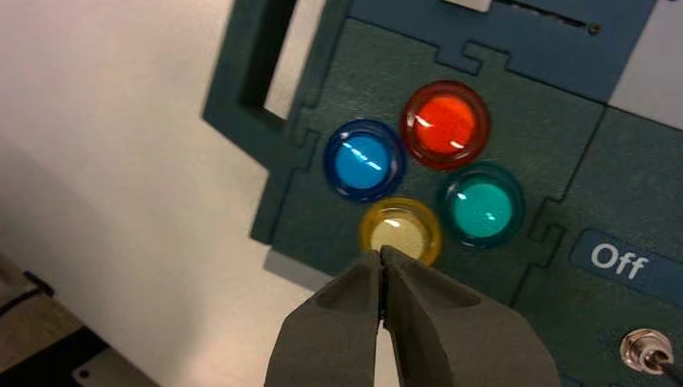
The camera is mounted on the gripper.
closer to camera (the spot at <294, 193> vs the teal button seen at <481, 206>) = teal button seen at <481, 206>
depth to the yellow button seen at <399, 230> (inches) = 6.1
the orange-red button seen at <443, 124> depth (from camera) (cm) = 14.6
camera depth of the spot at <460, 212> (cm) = 14.8
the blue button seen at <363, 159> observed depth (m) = 0.154
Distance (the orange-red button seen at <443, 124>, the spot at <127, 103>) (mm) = 233
